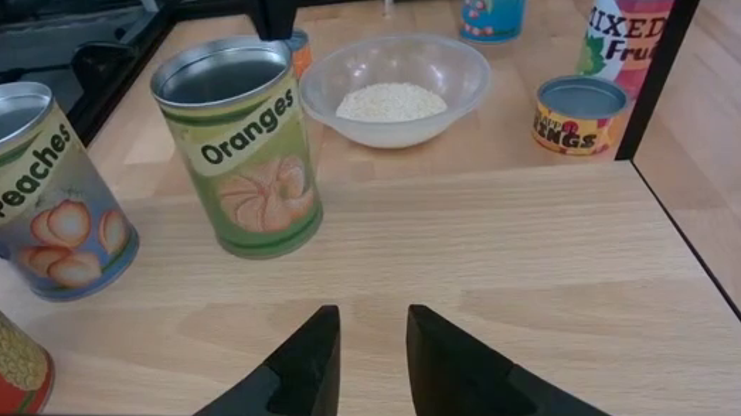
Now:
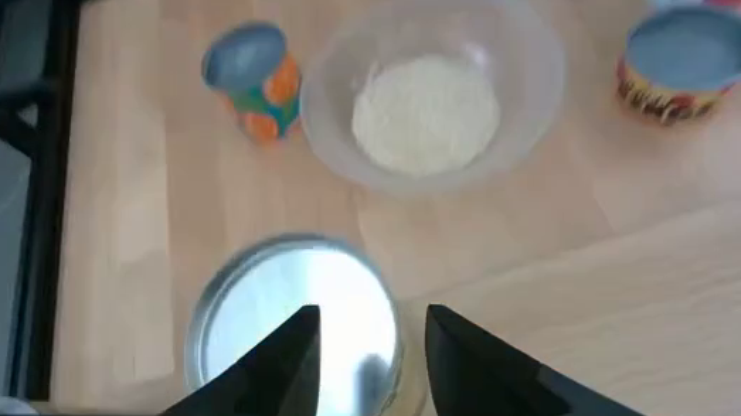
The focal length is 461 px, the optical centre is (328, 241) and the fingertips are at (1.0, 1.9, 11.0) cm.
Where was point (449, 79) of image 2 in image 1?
[416, 98]
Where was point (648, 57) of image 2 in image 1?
[554, 98]
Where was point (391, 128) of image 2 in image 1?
[364, 114]
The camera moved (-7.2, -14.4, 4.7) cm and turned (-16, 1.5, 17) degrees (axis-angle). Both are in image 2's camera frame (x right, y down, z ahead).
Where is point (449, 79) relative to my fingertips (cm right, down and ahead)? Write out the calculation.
In image 1: (416, 98)
Lens distortion: small
Without the rotation = (416, 98) rotated by (16, -1.5, -17) degrees = (343, -80)
Shift in y = -80 - 79 = -159 px
Pixels from centre = -80 - 241 = -321 px
Depth = (focal length * move down - pixels from centre * move ahead) / shift = (461 * (-14.4) - (-321) * 4.7) / (-159) = (-6638.4 - (-1508.7)) / (-159) = -5129.7 / (-159) = 32.3 cm
Right of the camera = (x - centre x) * depth / focal length = (449 - 328) * 32.3 / 461 = 8.5 cm
Down from the camera = (y - centre y) * depth / focal length = (79 - 241) * 32.3 / 461 = -11.4 cm
Offset = (right, down, depth) - fingertips = (8.5, -11.4, 32.3) - (1.0, 1.9, 11.0) = (7.5, -13.3, 21.3) cm
If I closed now, would that point be between the fingertips? no
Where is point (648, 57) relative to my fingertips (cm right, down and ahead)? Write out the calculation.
In image 1: (554, 98)
Lens distortion: small
Without the rotation = (554, 98) rotated by (16, -1.5, -17) degrees = (495, -128)
Shift in y = -128 - 57 = -185 px
Pixels from centre = -128 - 241 = -369 px
Depth = (focal length * move down - pixels from centre * move ahead) / shift = (461 * (-14.4) - (-369) * 4.7) / (-185) = (-6638.4 - (-1734.3)) / (-185) = -4904.1 / (-185) = 26.5 cm
Right of the camera: about 18.6 cm
Down from the camera: about -10.8 cm
Offset = (right, down, depth) - fingertips = (18.6, -10.8, 26.5) - (1.0, 1.9, 11.0) = (17.6, -12.7, 15.5) cm
If I closed now, would that point be between the fingertips? no
